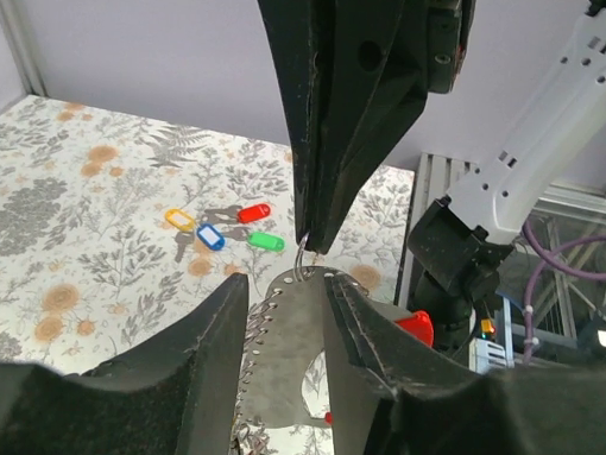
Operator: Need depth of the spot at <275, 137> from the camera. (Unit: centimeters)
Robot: Looks like 82.7 centimeters.
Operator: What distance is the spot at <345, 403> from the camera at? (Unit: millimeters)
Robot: Looks like 95 millimeters.
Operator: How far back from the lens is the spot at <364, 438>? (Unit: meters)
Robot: Around 0.070 meters.
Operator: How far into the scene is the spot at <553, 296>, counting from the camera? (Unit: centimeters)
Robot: 57.1 centimeters or so.
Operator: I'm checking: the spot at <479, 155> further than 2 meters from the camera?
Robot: no
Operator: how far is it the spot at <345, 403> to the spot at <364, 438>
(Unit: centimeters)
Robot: Close to 2.5 centimeters.
